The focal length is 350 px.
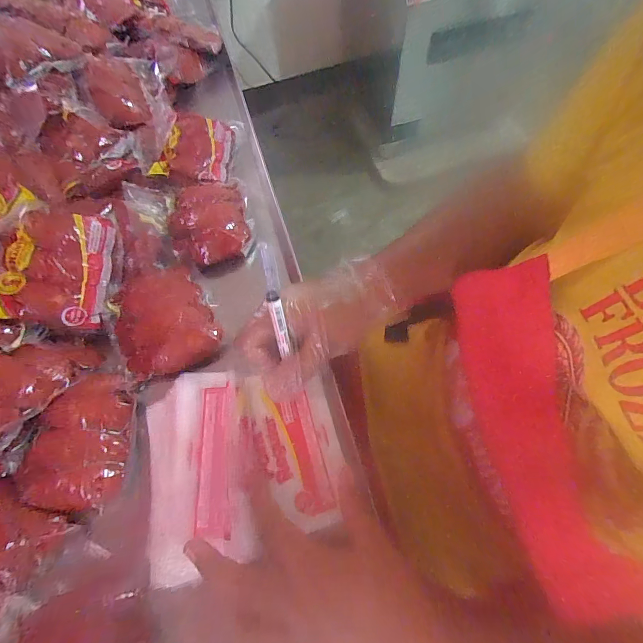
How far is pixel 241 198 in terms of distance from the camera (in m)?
0.468

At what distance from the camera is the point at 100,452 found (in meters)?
0.335

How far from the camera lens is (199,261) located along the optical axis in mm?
429

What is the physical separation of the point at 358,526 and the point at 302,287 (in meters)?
0.228

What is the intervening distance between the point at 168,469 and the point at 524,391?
327 millimetres

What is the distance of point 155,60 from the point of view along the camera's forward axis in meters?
0.549

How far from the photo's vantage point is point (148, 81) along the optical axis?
0.528 meters

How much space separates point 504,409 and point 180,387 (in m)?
0.306

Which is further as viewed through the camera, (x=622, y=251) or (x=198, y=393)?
(x=198, y=393)

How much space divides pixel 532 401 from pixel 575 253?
0.123 metres

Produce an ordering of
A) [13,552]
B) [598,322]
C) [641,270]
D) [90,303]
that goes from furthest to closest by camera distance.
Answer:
[90,303] → [13,552] → [598,322] → [641,270]

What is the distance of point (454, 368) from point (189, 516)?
0.943ft

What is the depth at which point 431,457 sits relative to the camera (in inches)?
14.45

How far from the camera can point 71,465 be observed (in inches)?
12.63

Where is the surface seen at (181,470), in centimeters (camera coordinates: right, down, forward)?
(-13.0, 13.8, 32.1)

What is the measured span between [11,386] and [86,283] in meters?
0.121

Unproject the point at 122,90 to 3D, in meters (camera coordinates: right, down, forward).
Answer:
(-0.283, -0.330, 0.494)

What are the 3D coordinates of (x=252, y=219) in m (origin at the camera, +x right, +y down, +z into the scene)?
(-0.090, -0.133, 0.454)

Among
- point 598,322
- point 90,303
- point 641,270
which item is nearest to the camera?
point 641,270

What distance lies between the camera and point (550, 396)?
0.279 metres

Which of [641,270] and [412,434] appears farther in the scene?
[412,434]

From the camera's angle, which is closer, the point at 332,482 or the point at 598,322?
the point at 598,322

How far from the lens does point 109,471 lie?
0.331 metres
